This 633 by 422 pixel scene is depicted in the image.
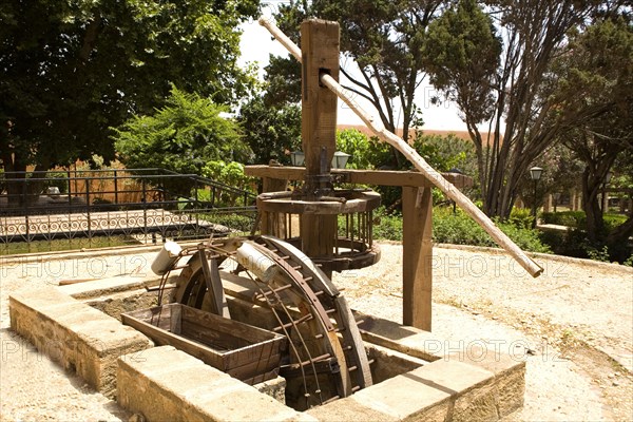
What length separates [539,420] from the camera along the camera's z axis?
448 centimetres

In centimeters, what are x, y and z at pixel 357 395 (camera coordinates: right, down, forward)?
(23, 105, 326)

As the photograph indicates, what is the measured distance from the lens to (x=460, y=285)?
884cm

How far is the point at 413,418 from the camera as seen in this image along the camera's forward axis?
9.96ft

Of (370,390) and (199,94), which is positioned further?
(199,94)

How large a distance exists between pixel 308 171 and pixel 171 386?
7.21ft

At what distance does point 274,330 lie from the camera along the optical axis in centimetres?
454

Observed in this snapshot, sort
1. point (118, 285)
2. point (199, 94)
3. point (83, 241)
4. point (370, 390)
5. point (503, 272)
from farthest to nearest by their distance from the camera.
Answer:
point (199, 94)
point (83, 241)
point (503, 272)
point (118, 285)
point (370, 390)

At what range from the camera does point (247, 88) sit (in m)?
20.8

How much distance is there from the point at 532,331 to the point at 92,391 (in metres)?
4.88

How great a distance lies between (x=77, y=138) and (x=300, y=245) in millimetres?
14710

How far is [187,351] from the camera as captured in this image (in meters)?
4.19

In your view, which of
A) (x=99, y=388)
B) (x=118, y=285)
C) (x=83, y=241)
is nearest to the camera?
(x=99, y=388)

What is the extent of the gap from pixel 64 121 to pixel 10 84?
2.00m

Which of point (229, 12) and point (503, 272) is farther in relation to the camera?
point (229, 12)

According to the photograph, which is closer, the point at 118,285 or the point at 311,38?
the point at 311,38

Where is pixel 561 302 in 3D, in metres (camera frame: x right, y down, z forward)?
(3.41, 1.27, 7.98)

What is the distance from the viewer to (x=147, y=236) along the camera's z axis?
1279 cm

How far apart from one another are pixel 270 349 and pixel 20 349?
2281mm

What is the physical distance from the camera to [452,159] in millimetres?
21719

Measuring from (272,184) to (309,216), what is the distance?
198 cm

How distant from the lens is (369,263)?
4.85 m

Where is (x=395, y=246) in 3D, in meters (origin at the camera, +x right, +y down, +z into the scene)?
(1.64, 0.74, 12.01)
